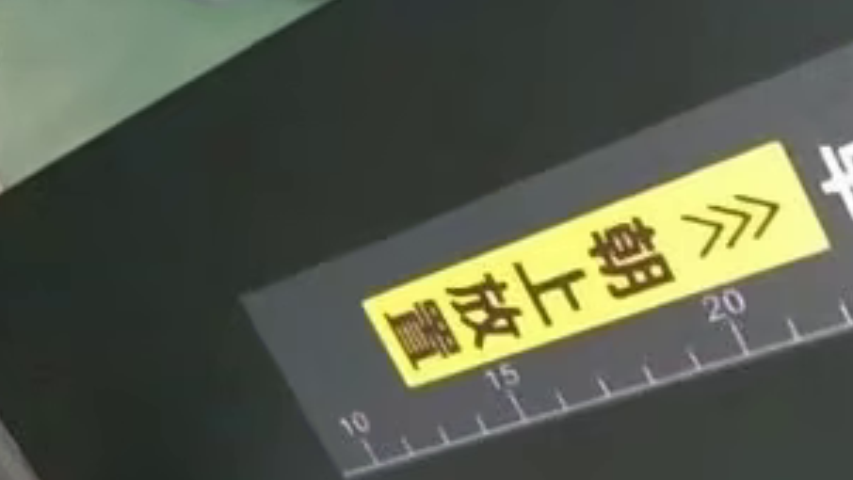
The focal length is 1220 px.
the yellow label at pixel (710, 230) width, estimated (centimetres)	2
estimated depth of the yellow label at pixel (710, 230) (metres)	0.19
